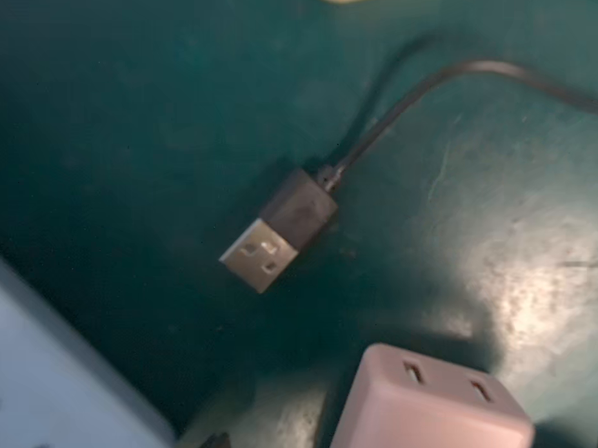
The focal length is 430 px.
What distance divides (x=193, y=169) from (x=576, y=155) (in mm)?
96

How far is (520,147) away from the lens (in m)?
0.101

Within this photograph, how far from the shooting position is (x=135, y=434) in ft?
0.309

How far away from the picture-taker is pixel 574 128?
0.099 m

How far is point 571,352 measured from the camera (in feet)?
0.361

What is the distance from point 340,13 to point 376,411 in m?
0.083

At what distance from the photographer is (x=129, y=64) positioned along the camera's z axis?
0.105 metres

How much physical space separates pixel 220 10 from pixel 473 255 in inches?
3.21

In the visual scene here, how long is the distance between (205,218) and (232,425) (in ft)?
0.162

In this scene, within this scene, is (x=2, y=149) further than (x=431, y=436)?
Yes

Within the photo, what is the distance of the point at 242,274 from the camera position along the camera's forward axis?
10.6 cm

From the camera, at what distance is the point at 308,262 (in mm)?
111

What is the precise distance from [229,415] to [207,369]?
0.042ft

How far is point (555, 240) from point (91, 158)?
11.4 centimetres

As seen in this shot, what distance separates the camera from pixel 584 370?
0.111 m

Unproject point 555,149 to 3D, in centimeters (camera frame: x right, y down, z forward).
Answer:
(6.7, -1.8, 10.0)

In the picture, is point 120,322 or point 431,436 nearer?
point 431,436

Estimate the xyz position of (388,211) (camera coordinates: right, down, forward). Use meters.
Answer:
(0.023, -0.003, 0.107)

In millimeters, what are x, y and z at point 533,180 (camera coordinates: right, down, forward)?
(61, -10, 102)

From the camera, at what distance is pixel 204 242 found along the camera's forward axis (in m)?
0.112

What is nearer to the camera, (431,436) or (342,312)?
(431,436)
